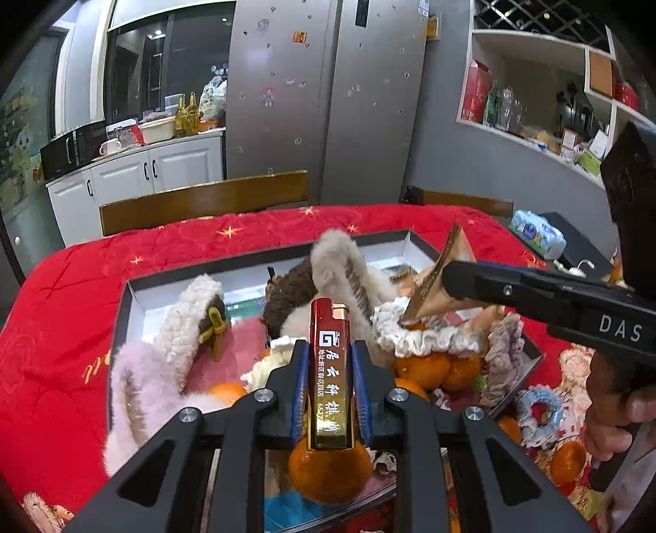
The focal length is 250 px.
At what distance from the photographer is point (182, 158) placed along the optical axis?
44.82 inches

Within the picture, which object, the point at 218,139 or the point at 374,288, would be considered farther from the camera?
the point at 218,139

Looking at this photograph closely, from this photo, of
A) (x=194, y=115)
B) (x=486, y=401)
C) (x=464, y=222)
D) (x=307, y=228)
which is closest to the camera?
(x=486, y=401)

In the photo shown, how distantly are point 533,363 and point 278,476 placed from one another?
8.33 inches

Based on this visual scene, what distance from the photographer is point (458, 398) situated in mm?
158

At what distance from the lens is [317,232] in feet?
1.111

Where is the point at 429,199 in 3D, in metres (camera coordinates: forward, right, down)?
(0.594, 0.261, -0.214)

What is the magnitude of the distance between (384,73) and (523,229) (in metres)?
0.935

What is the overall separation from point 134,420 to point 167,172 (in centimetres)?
153.3

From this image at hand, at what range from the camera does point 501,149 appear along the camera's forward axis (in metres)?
0.714

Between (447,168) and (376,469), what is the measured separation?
123.0 cm

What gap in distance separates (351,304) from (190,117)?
61.50 inches

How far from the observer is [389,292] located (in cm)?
18.5

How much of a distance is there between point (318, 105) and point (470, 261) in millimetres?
1070

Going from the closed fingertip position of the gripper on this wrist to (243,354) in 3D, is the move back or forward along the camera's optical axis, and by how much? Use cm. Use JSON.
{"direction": "forward", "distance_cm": 4.7}

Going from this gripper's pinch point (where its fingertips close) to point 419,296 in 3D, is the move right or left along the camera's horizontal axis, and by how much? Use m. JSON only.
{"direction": "right", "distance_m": 0.052}

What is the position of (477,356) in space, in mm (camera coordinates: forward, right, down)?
(155, 109, 55)

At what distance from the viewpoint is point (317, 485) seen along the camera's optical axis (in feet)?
0.296

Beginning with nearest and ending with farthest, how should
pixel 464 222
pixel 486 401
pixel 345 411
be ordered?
pixel 345 411 → pixel 486 401 → pixel 464 222

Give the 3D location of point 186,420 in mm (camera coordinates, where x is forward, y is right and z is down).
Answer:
(61, -45, 44)

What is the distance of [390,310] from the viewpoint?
16.0 centimetres

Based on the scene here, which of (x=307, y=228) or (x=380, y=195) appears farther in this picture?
(x=380, y=195)

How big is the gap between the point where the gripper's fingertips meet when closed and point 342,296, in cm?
3.3

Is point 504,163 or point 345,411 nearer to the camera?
point 345,411

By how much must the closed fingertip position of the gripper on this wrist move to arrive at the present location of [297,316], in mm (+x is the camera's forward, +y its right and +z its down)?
(30, -20, -12)

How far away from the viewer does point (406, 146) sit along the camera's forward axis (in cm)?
112.8

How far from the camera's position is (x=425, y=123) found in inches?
40.85
